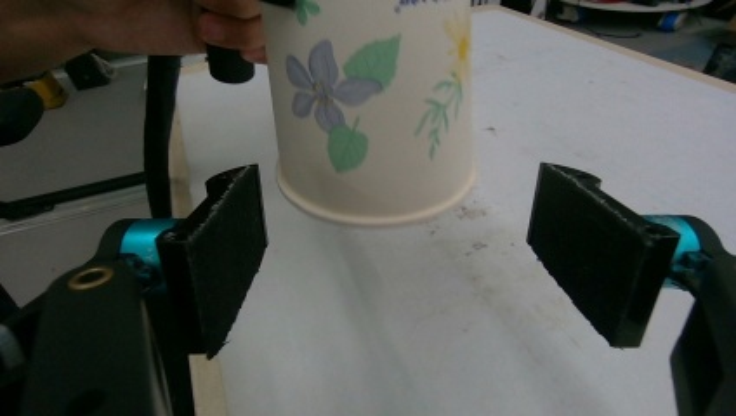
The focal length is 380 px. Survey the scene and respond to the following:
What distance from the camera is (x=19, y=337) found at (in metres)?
0.063

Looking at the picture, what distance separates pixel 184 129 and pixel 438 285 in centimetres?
29.5

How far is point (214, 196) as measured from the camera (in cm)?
8.8

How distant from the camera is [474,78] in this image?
0.421 meters

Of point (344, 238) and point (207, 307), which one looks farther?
point (344, 238)

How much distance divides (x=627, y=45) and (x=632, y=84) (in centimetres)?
231.0

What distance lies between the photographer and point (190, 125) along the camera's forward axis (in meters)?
0.376

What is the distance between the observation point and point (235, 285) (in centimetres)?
8.8

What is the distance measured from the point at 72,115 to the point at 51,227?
36.40 inches

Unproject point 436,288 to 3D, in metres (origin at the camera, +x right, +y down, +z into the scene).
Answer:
(0.040, 0.047, 0.217)

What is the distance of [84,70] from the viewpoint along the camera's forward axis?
2.114 m

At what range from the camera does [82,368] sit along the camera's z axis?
0.160 feet

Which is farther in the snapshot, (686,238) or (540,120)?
(540,120)

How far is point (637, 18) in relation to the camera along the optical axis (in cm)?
248.8

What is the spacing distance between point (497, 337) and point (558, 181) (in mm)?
121

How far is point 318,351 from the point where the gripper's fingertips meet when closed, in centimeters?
11.0

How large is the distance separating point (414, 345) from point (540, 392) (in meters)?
0.061

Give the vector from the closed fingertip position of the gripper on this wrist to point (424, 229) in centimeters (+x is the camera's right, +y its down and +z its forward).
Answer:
(2.9, 0.8, 14.0)

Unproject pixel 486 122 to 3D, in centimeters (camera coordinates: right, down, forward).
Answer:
(11.1, -7.9, 35.0)

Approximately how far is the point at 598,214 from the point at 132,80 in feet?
8.475

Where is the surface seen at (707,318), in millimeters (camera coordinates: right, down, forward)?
(59, 19, 65)

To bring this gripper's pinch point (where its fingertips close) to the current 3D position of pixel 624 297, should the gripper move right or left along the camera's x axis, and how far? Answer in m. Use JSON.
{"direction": "right", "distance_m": 0.043}

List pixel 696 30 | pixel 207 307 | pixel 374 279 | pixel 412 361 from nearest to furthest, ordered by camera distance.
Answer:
pixel 207 307 < pixel 412 361 < pixel 374 279 < pixel 696 30

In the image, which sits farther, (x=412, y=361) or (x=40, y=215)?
(x=40, y=215)

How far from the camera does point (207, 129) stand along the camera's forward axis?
369mm

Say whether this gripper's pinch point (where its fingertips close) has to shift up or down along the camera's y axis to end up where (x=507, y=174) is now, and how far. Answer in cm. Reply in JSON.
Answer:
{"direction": "up", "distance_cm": 3.2}

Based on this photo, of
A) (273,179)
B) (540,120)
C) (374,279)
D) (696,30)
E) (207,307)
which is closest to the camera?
(207,307)
